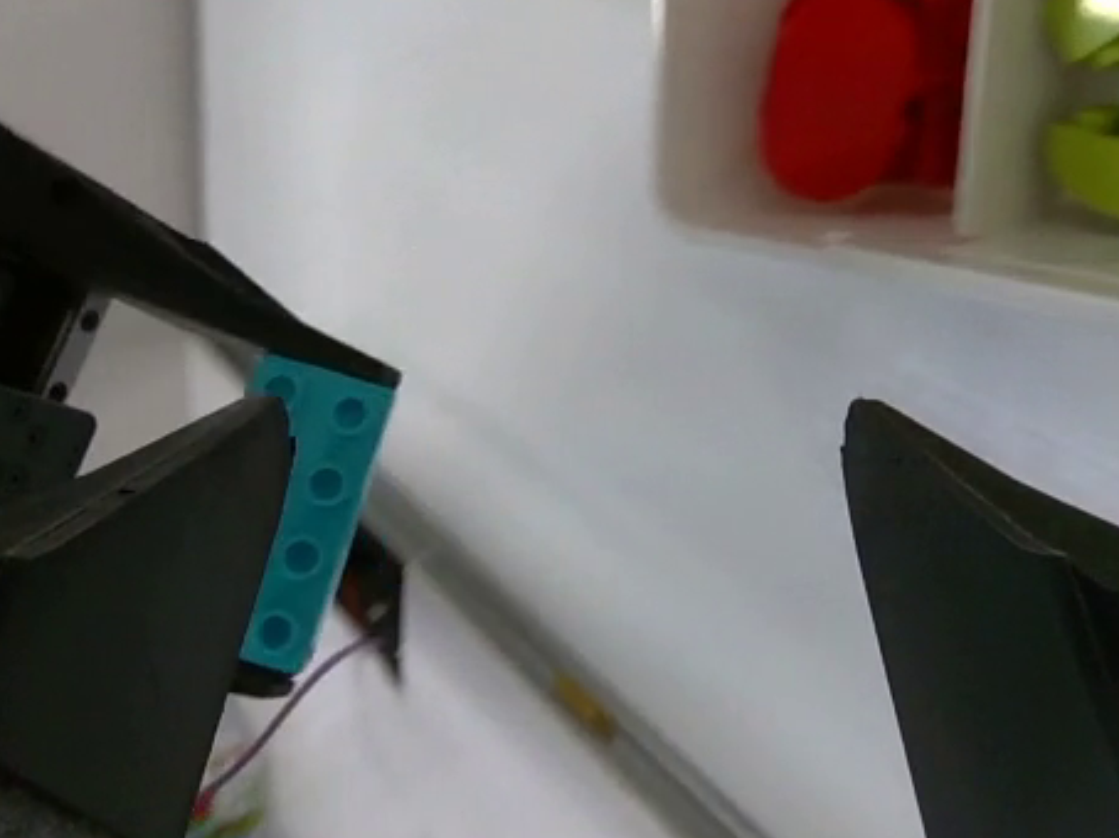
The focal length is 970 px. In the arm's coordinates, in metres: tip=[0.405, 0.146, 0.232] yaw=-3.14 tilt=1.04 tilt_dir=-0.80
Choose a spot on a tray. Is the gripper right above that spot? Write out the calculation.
Tray: at (977, 237)
Where the gripper would land: (974, 305)
Offset right in the picture ≈ -0.017 m
Offset up in the picture ≈ 0.011 m
Picture right, in the arm's axes = (cos(yaw), sin(yaw)) = (cos(-3.14), sin(-3.14)) = (-1.000, -0.002)
Picture up, in the arm's axes = (-sin(yaw), cos(yaw)) = (0.002, -1.000)
Move = offset right × picture right + offset up × picture up = -0.017 × (-1.000, -0.002) + 0.011 × (0.002, -1.000) = (0.017, -0.011) m
Target = tip + move = (0.405, 0.146) + (0.017, -0.011) = (0.422, 0.135) m
Distance to move = √(0.017² + (-0.011)²) = 0.02025 m
Lined up (within 0.02 m)? 0.02025 ≥ 0.02, so no
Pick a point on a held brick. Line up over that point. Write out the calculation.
Held brick: at (311, 508)
Where the gripper would land: (974, 305)
Offset right in the picture ≈ -0.079 m
Offset up in the picture ≈ -0.041 m
Picture right, in the arm's axes = (cos(yaw), sin(yaw)) = (cos(-3.14), sin(-3.14)) = (-1.000, -0.002)
Picture up, in the arm's axes = (-sin(yaw), cos(yaw)) = (0.002, -1.000)
Move = offset right × picture right + offset up × picture up = -0.079 × (-1.000, -0.002) + (-0.041) × (0.002, -1.000) = (0.079, 0.041) m
Target = tip + move = (0.405, 0.146) + (0.079, 0.041) = (0.484, 0.187) m
Distance to move = √(0.079² + 0.041²) = 0.089 m
Lined up before moving (within 0.02 m)? 0.089 ≥ 0.02, so no
